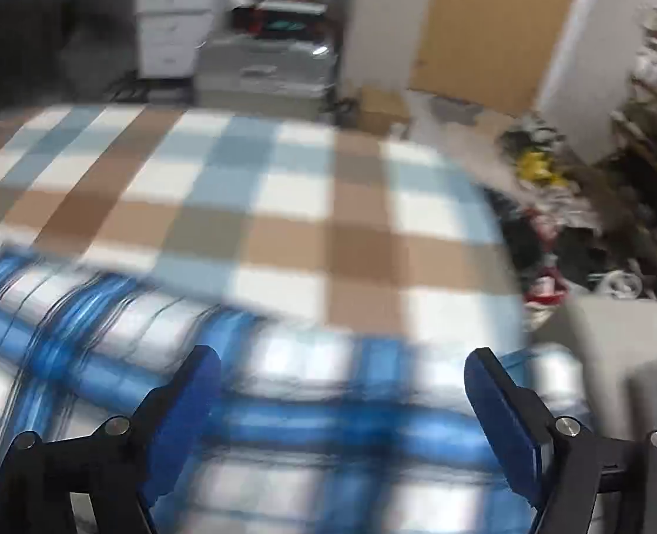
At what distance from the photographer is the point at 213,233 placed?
301mm

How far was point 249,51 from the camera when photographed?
1.04 metres

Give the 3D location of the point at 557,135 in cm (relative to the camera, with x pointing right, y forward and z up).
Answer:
(113.7, 146.9, 64.5)

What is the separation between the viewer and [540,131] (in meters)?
1.46

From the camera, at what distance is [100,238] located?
285 mm

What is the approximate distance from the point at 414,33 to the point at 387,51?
0.414 ft

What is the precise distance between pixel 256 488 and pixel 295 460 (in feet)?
0.08

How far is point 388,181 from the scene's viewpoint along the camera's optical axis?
0.38 meters

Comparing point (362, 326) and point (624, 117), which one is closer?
point (362, 326)

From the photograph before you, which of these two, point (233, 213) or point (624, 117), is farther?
point (624, 117)

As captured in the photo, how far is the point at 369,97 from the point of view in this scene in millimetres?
1220

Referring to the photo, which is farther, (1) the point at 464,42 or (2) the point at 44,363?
(1) the point at 464,42

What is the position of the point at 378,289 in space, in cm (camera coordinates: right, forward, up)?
(3.9, 28.3, -1.8)

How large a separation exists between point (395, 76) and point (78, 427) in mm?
1456

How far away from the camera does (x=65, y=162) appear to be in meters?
0.35

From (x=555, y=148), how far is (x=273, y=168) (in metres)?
1.58

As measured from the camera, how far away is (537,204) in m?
1.13

